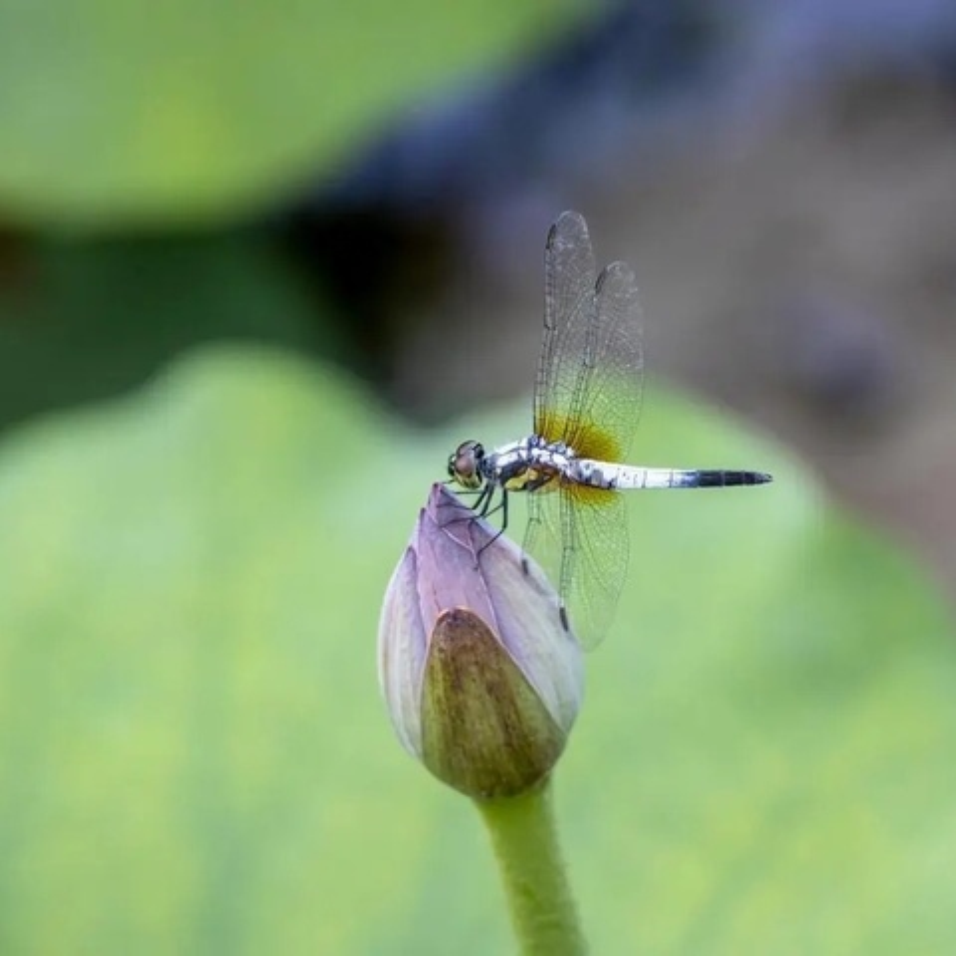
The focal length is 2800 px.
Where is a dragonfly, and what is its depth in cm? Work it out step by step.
Location: (580, 435)
Edges: (580, 216), (580, 642)
Span in the image = 642 − 216 = 426 px
Physical span ≈ 5.2 cm
Distance = focal length × physical span ÷ span in the image = 2800 × 5.2 ÷ 426 = 34.2 cm
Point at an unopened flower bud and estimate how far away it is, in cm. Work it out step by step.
Location: (475, 656)
Edges: (439, 484), (506, 795)
Span in the image = √((506 − 439)² + (795 − 484)²) = 318 px
Physical span ≈ 3.3 cm
Distance = focal length × physical span ÷ span in the image = 2800 × 3.3 ÷ 318 = 29.1 cm
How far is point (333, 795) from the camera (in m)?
0.390
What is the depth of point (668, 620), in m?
0.404
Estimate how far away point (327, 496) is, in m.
0.441
